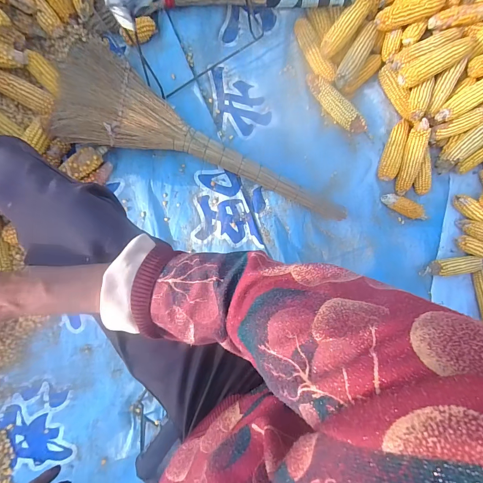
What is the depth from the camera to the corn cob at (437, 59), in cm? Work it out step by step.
Opposite edges: (398, 82), (475, 39)
Actual span across the view ≈ 20.3 cm
Span in the image = sqrt((475 - 398)^2 + (82 - 39)^2) = 88 px
Focal length ≈ 300 px
Distance from the camera = focal length * actual span / span in the image = 300 * 20.3 / 88 = 69.2 cm
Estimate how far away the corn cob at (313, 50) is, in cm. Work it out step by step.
Opposite edges: (296, 20), (330, 82)
Actual span across the view ≈ 17.1 cm
Span in the image = sqrt((330 - 296)^2 + (82 - 20)^2) = 71 px
Distance from the camera = focal length * actual span / span in the image = 300 * 17.1 / 71 = 72.3 cm
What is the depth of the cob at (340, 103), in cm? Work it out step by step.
Opposite edges: (307, 74), (364, 131)
Actual span across the view ≈ 19.5 cm
Span in the image = sqrt((364 - 307)^2 + (131 - 74)^2) = 81 px
Distance from the camera = focal length * actual span / span in the image = 300 * 19.5 / 81 = 72.2 cm
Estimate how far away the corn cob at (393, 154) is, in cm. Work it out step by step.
Opposite edges: (403, 119), (384, 180)
Actual span across the view ≈ 16.2 cm
Span in the image = sqrt((403 - 384)^2 + (180 - 119)^2) = 64 px
Distance from the camera = focal length * actual span / span in the image = 300 * 16.2 / 64 = 75.9 cm
